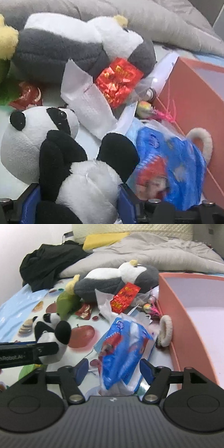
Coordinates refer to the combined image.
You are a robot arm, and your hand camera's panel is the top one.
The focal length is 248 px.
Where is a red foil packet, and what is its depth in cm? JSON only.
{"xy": [118, 79], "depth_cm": 38.5}
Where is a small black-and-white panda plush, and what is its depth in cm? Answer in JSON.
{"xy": [66, 168], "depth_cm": 15.2}
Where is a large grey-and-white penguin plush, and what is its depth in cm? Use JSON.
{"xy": [80, 46], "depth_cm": 35.8}
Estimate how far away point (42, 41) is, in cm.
32.8
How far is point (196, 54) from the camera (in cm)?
77.9
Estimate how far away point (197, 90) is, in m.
0.340
